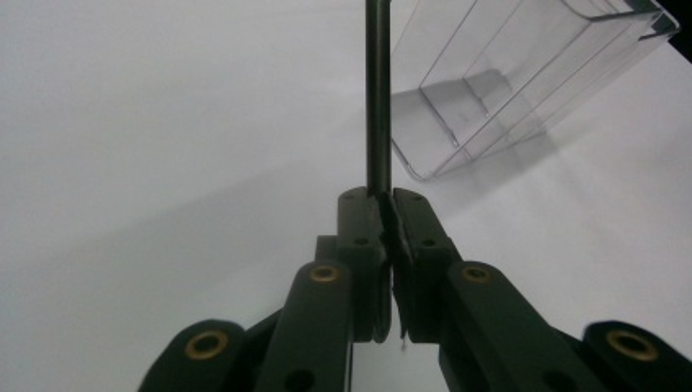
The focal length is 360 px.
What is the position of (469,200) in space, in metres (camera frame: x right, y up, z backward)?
(0.067, -0.002, -0.193)

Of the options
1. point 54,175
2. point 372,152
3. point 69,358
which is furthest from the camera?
point 54,175

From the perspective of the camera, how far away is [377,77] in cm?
8.8

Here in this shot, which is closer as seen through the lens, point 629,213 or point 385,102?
point 385,102

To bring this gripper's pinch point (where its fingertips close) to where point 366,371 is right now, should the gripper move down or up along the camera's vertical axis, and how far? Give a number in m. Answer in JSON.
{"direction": "down", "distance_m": 0.060}

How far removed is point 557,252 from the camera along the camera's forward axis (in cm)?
19.6

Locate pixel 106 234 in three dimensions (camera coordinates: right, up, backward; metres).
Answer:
(-0.088, -0.014, -0.129)

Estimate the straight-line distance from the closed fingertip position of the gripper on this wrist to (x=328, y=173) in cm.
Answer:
6.4

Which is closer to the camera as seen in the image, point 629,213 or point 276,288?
point 276,288

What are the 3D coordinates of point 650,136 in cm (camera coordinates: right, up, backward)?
(25.0, 4.9, -28.9)

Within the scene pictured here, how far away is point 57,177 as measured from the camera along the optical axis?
133 mm

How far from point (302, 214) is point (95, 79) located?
4.35 inches

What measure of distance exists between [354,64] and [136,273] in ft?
0.531

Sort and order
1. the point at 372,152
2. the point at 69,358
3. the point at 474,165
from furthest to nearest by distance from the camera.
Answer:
the point at 474,165 > the point at 69,358 > the point at 372,152

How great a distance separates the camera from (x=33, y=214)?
0.124 meters

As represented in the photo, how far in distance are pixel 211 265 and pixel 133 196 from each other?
0.041 metres

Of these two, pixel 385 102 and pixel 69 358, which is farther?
pixel 69 358

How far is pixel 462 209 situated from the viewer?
0.189 metres

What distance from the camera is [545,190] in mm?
217

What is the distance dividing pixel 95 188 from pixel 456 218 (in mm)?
162

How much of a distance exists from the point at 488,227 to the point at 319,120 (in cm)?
10.7

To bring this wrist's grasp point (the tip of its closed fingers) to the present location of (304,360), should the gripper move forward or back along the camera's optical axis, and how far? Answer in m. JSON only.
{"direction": "back", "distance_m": 0.062}

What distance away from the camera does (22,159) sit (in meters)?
0.132

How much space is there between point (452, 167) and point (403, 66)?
0.060 m

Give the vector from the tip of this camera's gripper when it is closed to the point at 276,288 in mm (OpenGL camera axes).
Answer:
(-37, -29, -26)

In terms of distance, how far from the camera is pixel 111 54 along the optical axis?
16.5 cm

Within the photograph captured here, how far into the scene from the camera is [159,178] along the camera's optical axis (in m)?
0.145
